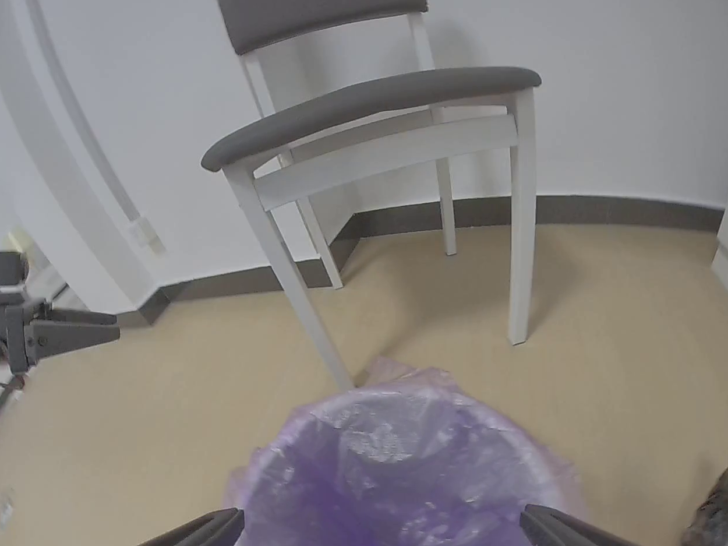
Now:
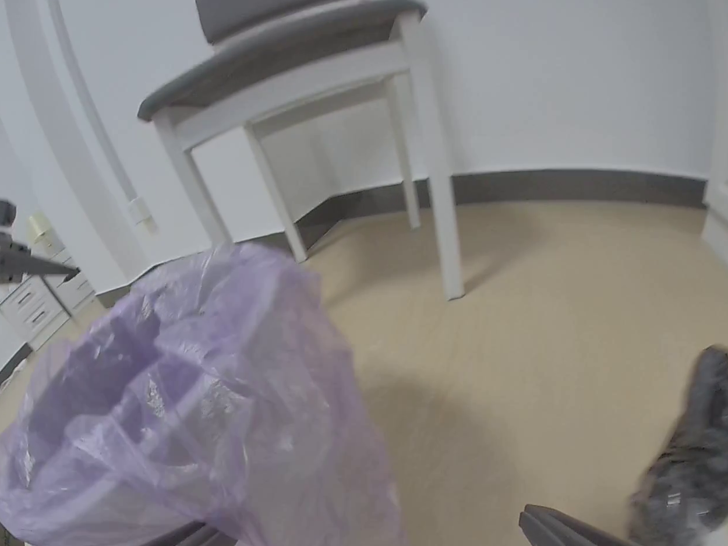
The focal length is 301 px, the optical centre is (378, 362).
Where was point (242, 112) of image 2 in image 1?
[336, 176]
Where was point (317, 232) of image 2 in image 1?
[342, 251]
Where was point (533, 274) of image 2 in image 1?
[580, 316]
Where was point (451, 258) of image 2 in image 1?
[520, 308]
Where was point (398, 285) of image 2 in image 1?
[457, 326]
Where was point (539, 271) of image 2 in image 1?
[585, 314]
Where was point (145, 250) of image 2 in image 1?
[151, 271]
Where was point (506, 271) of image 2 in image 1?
[557, 312]
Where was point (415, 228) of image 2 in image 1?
[452, 254]
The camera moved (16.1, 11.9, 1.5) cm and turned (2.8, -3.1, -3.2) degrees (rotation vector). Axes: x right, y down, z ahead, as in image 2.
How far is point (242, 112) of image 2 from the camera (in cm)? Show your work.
Same point in image 1: (336, 176)
Lens distortion: too large to triangulate
Depth ≈ 29.1 cm
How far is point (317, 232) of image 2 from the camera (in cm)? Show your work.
Same point in image 1: (342, 251)
Lens distortion: too large to triangulate
Depth ≈ 90.3 cm
